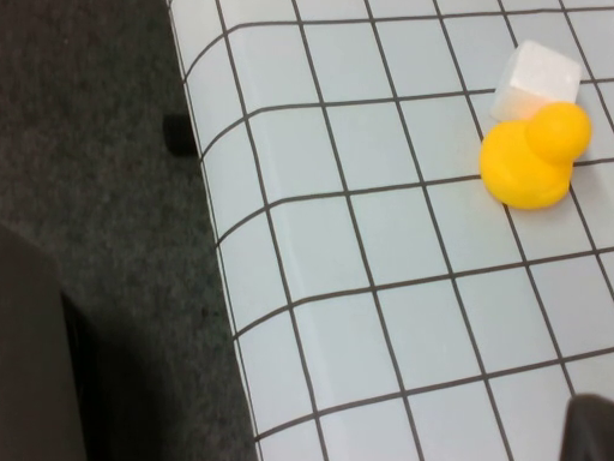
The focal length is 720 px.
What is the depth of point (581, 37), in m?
0.438
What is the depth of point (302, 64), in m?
0.389
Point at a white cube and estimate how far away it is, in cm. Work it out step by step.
Position in the image: (536, 76)
Opposite edges: (503, 75), (563, 101)
Span in the image = √((563 - 503)² + (101 - 75)²) = 65 px
True span ≈ 3.5 cm
Distance = focal length × true span / span in the image = 720 × 3.5 / 65 = 38.8 cm
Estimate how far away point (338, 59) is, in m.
0.396
